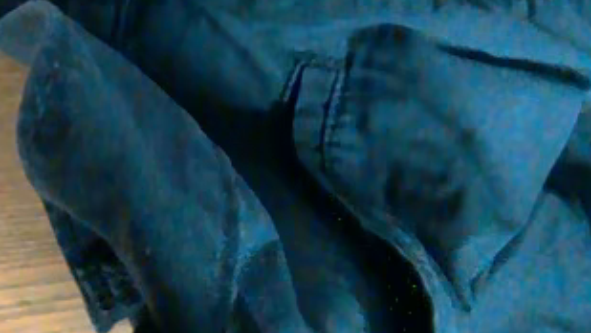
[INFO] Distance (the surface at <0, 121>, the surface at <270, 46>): 9.6 centimeters
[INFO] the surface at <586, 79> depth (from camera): 27.1 centimeters
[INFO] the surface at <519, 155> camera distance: 26.6 centimeters
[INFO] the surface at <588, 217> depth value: 29.4 centimeters
